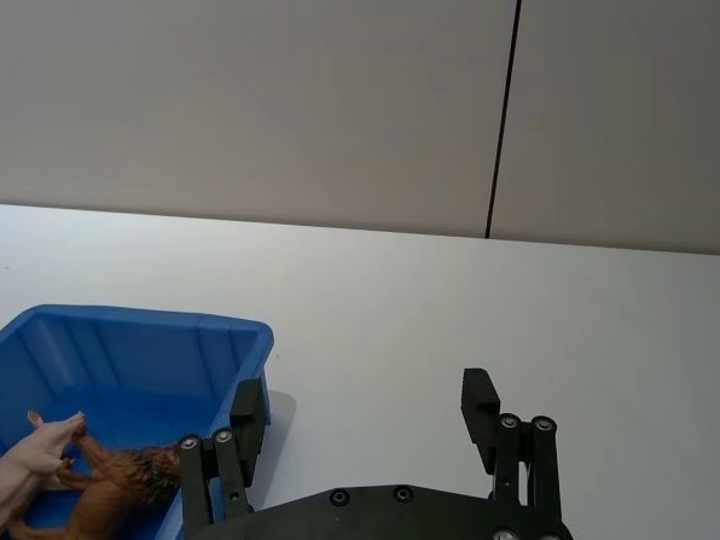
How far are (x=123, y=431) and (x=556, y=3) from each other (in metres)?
0.470

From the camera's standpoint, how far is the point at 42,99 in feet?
1.711

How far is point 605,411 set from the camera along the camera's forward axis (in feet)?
1.074

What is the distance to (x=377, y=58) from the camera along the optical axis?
0.449 m

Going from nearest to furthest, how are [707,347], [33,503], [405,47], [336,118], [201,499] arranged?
[201,499]
[33,503]
[707,347]
[405,47]
[336,118]

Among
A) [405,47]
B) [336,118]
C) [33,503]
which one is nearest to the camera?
[33,503]

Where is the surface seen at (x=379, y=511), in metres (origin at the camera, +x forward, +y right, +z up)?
(0.113, 0.005, -0.057)

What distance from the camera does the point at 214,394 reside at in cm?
33.2

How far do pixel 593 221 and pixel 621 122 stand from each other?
0.103m

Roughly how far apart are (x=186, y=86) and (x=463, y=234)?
0.337 metres

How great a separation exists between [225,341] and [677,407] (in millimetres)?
309

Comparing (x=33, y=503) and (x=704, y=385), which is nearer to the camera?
(x=33, y=503)

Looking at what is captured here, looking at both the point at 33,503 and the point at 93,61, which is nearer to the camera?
the point at 33,503

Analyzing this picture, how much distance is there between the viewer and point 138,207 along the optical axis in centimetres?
58.8

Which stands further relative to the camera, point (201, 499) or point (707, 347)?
point (707, 347)

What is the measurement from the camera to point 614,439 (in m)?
0.309

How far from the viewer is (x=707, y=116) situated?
41.6 cm

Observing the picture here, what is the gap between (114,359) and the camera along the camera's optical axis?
32.8 centimetres

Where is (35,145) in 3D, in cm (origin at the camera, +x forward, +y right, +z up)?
(55.7, -39.0, 15.0)

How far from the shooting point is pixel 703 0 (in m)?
0.373

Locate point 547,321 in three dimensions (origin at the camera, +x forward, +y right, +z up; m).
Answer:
(0.405, 0.159, -0.044)

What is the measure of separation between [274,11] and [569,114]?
0.293 meters

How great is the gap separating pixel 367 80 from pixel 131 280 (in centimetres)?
30.7
